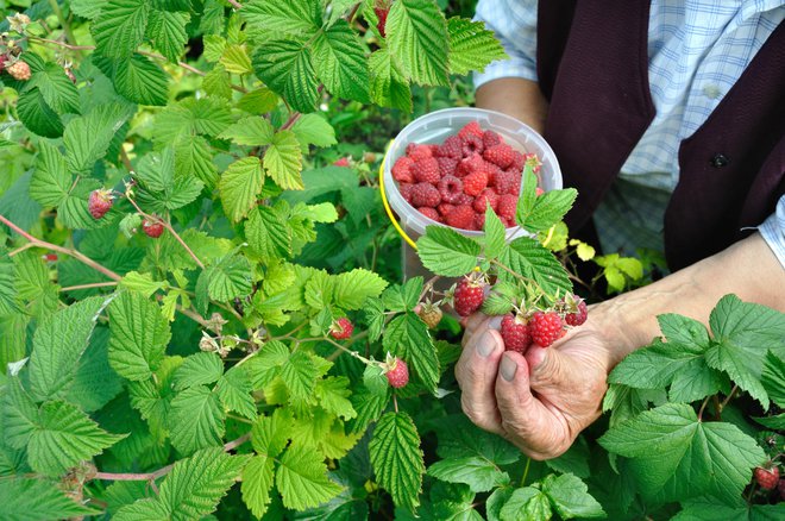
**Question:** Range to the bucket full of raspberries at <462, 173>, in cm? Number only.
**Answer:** 73.9

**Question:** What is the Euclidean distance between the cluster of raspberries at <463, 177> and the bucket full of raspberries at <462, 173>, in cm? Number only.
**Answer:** 0.6

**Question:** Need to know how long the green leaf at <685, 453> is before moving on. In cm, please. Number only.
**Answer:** 9.4

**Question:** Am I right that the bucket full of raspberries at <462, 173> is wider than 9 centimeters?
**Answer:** Yes

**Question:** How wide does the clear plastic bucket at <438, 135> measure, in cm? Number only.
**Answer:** 13.2

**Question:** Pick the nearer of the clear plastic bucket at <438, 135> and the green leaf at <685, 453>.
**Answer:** green leaf

